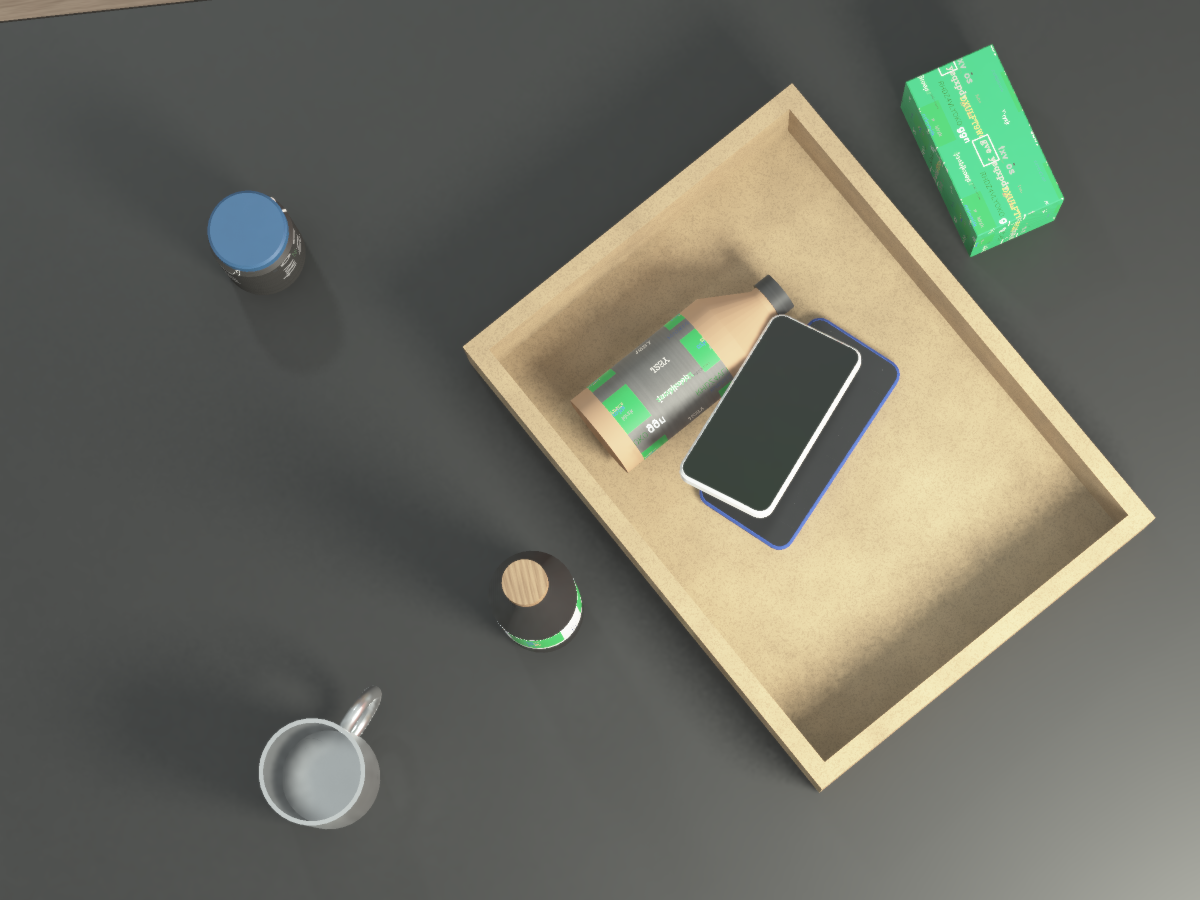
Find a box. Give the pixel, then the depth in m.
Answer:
(981, 150), 2.572 m

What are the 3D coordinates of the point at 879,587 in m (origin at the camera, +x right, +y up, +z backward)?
(0.200, -0.099, -2.615)

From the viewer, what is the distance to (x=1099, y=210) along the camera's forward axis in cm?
264.7

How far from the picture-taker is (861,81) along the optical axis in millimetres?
2666

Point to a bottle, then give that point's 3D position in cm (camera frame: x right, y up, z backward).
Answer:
[677,372], at (5.5, 5.5, -257.4)

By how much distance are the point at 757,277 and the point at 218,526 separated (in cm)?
43.0

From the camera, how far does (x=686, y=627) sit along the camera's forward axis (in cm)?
259.9

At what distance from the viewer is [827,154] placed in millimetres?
2583

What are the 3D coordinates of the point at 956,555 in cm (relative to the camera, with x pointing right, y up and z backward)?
(25.6, -7.6, -261.6)

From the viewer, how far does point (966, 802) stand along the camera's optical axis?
2.597 m

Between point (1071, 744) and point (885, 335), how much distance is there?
12.70 inches

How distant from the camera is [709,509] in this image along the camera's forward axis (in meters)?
2.627

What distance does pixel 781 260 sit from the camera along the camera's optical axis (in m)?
2.648

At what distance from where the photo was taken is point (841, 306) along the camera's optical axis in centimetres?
264.2

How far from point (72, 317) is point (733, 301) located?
1.593 ft

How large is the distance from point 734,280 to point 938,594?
0.271 meters
